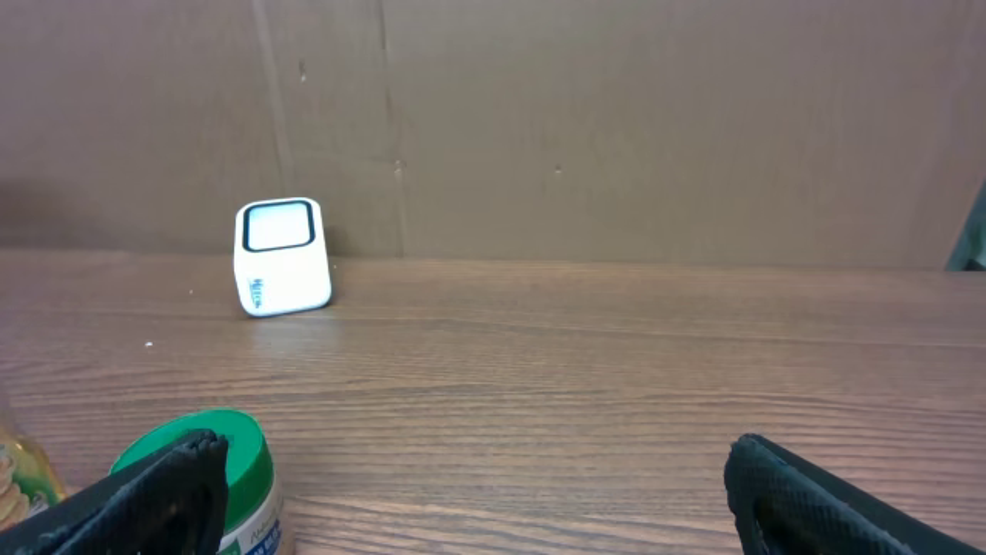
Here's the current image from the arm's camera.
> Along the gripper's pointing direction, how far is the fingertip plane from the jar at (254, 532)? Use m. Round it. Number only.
0.09
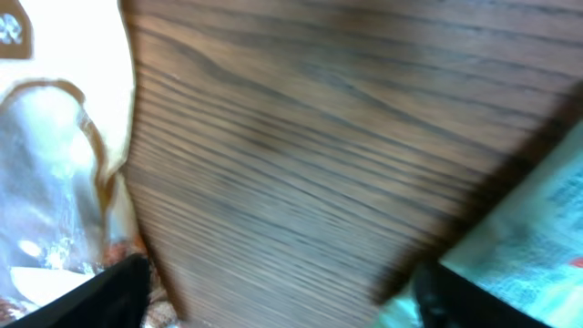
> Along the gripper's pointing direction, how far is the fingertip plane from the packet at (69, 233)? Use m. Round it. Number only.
0.04
